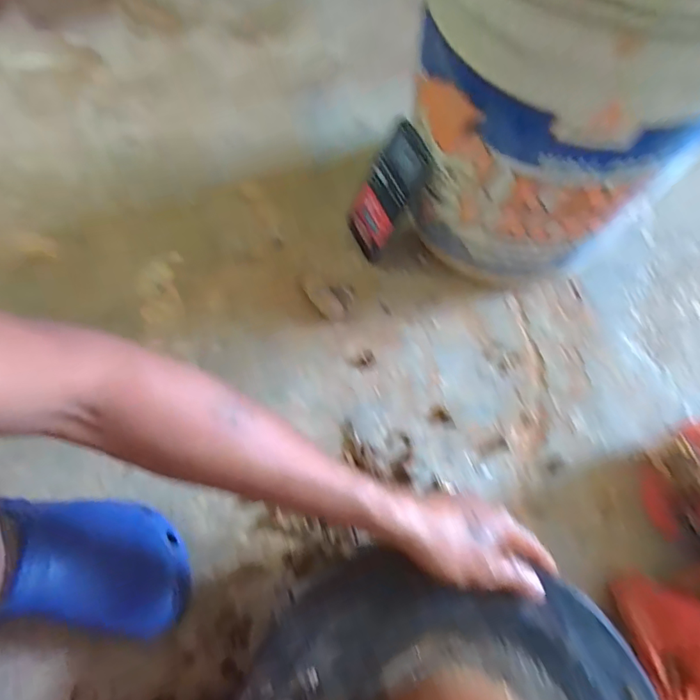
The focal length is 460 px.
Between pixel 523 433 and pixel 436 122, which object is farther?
pixel 523 433

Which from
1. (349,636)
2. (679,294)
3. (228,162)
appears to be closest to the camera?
(349,636)

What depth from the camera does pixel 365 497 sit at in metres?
0.33

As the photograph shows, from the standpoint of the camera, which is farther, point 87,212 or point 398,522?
point 87,212

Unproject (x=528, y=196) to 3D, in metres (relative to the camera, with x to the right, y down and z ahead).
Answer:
(0.161, -0.138, 0.417)

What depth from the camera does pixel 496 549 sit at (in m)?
0.37

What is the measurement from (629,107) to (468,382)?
306mm

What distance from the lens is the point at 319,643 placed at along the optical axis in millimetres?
375

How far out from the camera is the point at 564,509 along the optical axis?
49.5cm

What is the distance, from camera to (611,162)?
1.231ft

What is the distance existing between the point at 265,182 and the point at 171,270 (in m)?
0.18

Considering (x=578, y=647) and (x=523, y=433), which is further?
(x=523, y=433)

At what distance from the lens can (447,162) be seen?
451mm

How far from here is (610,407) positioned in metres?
0.53

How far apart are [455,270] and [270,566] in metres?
0.39

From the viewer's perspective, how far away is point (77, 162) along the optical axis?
0.64 metres

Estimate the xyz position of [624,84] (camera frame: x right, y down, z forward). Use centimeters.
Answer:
(17.4, -16.8, 29.3)

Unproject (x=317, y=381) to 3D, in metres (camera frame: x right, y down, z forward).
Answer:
(-0.039, 0.036, 0.543)

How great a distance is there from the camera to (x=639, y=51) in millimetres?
271

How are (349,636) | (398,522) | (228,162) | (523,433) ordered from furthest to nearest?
(228,162), (523,433), (349,636), (398,522)

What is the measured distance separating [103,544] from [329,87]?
0.63m

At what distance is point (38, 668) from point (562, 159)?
660mm

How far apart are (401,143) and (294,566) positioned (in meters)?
0.46
